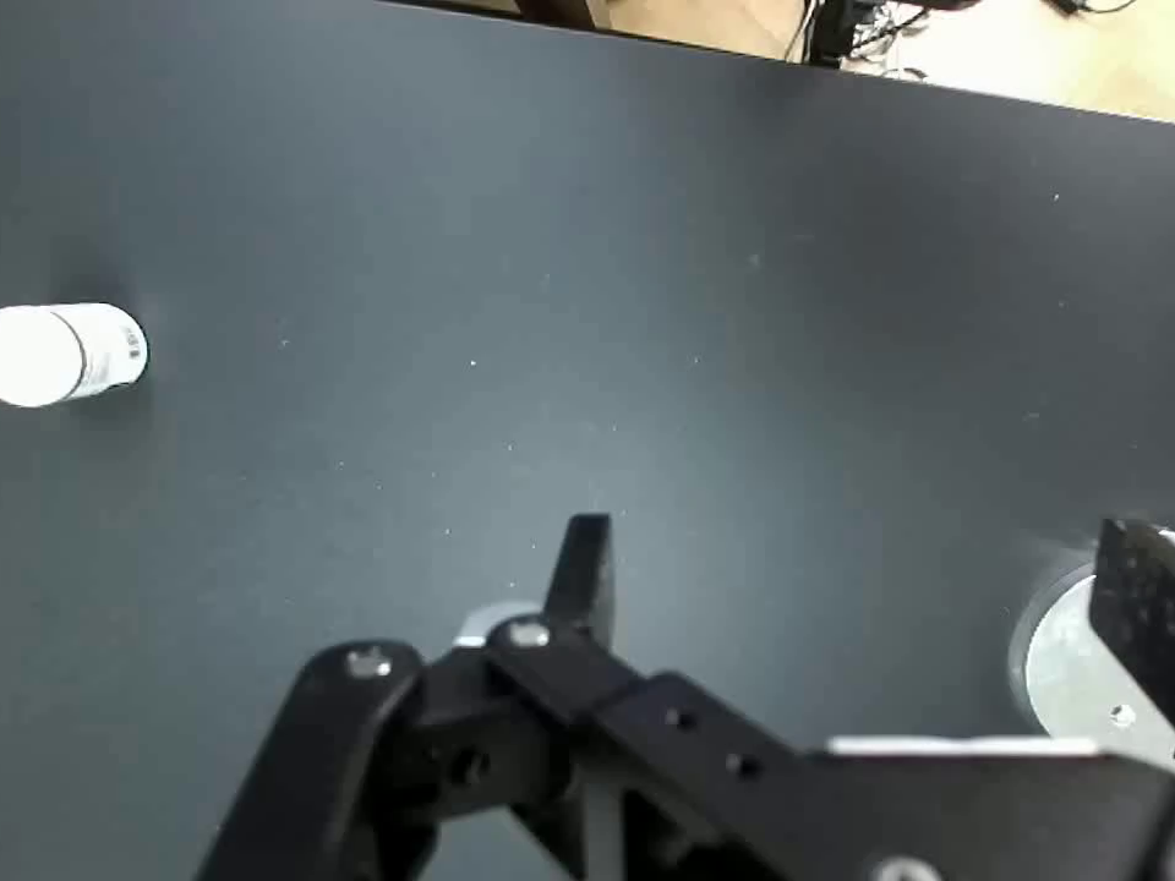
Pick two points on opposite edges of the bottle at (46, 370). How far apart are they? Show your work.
True size ≈ 5.7 cm
Endpoints: (45, 305), (48, 406)
Apparent size = √((48 - 45)² + (406 - 305)²) = 101 px
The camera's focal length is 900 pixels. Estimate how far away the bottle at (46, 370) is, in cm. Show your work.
Distance = focal length · true size / apparent size = 900 · 5.7 / 101 = 50.8 cm
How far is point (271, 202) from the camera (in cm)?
56.6
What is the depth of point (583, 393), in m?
0.589
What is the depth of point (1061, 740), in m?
0.608
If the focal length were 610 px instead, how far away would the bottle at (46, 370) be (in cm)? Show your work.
Distance = focal length · true size / apparent size = 610 · 5.7 / 101 = 34.4 cm
